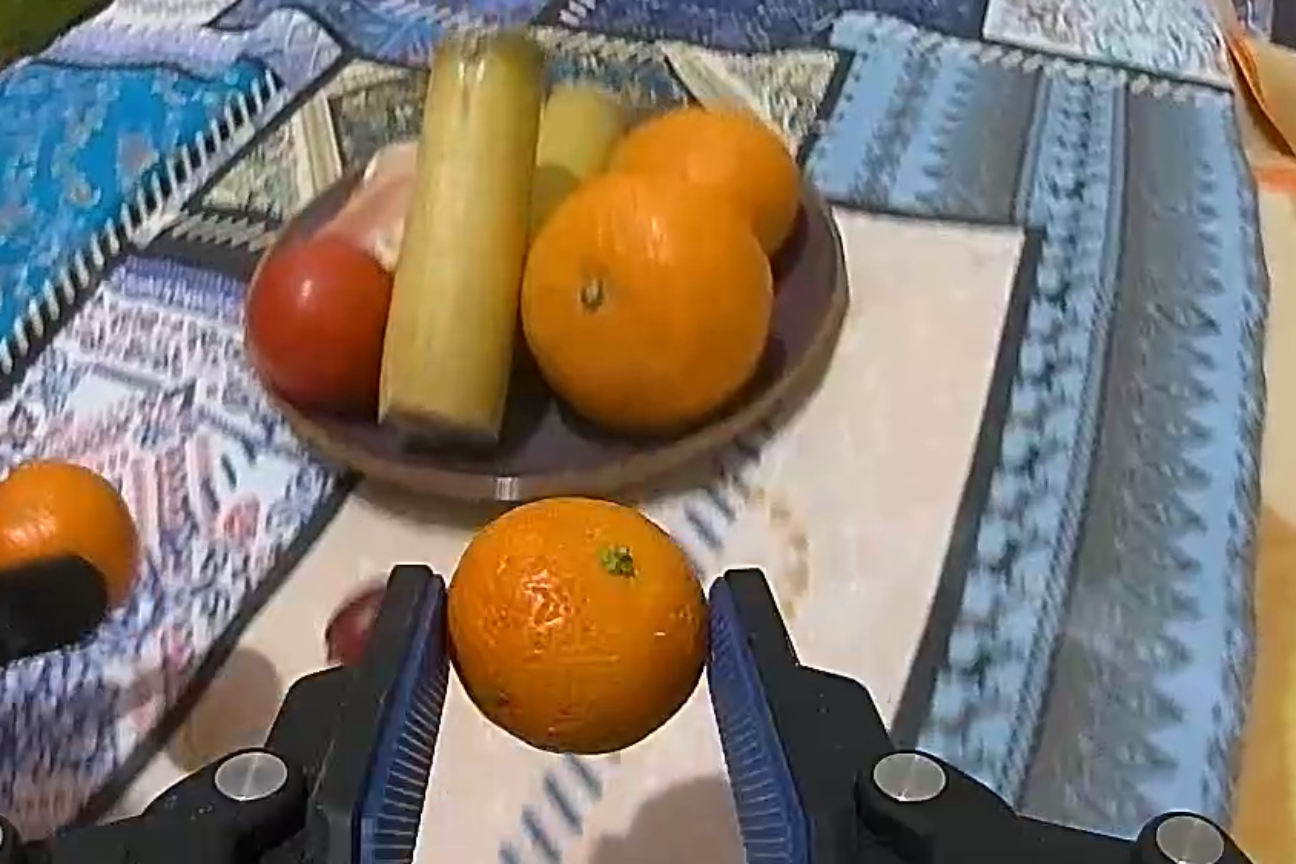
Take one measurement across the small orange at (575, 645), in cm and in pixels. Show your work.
Real span: about 3.2 cm
Edge pixels: (575, 497), (575, 752)
Apparent span = 752 - 497 = 255 px
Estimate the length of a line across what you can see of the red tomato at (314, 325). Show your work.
Real span: about 4.9 cm
Edge pixels: (303, 407), (328, 233)
Apparent span = sqrt((328 - 303)^2 + (407 - 233)^2) = 176 px
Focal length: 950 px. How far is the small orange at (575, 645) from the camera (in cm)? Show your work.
Depth = focal length * real span / apparent span = 950 * 3.2 / 255 = 11.9 cm
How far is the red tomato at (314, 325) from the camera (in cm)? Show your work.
Depth = focal length * real span / apparent span = 950 * 4.9 / 176 = 26.4 cm
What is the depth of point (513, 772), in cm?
20.5
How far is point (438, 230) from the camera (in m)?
0.245
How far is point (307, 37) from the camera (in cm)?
44.1
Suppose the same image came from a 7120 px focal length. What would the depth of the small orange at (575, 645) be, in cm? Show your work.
Depth = focal length * real span / apparent span = 7120 * 3.2 / 255 = 89.3 cm
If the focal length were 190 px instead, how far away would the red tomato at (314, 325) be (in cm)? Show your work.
Depth = focal length * real span / apparent span = 190 * 4.9 / 176 = 5.3 cm
